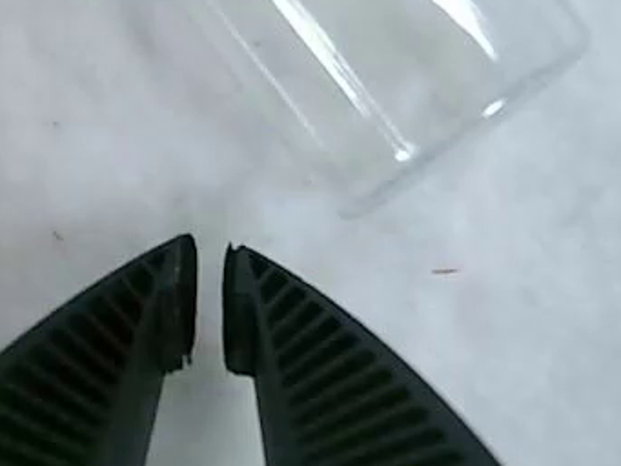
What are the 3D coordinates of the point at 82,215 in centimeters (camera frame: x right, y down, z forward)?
(-4.6, -0.3, 16.2)

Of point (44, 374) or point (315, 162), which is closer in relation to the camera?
point (44, 374)

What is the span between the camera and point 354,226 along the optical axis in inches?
6.40

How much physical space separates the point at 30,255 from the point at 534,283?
99 mm

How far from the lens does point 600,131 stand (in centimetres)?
16.3

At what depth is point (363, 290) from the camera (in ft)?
0.54

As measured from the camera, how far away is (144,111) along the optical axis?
0.16 metres

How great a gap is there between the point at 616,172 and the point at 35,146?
0.11 metres

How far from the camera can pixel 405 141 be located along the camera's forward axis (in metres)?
0.16

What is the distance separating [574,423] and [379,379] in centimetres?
7.5

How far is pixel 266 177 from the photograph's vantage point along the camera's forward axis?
16.0cm

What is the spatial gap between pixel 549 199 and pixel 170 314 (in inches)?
3.15

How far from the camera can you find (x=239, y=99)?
6.26 inches

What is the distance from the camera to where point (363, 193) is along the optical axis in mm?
162

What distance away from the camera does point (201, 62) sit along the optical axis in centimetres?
15.9

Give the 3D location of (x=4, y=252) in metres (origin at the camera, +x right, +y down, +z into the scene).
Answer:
(-0.061, 0.004, 0.162)

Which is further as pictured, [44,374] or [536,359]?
[536,359]

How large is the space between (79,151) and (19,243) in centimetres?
2.2

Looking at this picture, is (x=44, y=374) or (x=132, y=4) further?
(x=132, y=4)

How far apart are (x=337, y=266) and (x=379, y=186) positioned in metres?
0.02

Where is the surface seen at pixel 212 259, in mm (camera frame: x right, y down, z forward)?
(-19, 5, 164)
